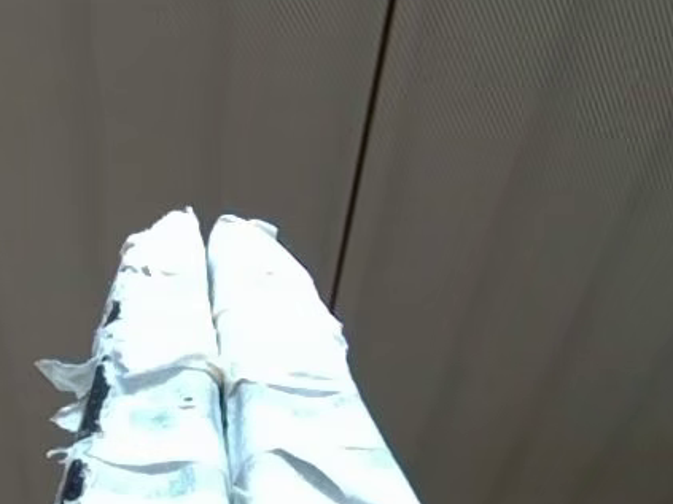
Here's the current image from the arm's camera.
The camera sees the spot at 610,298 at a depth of 45 cm.
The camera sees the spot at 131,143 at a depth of 37 cm.
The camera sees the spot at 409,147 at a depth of 38 cm.
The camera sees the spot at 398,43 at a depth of 35 cm.
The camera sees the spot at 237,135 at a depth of 37 cm.
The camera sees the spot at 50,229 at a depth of 39 cm.
